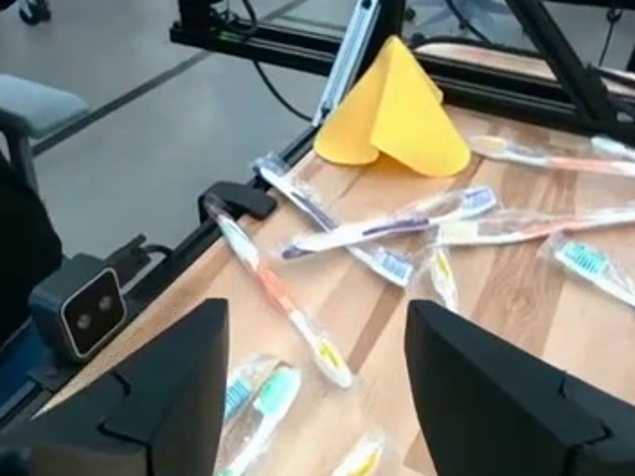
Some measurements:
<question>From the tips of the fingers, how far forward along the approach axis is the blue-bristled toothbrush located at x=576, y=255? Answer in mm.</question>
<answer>282 mm.</answer>
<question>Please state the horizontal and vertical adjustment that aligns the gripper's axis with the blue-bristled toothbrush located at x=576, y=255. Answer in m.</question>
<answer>0.212 m right, 0.110 m down.</answer>
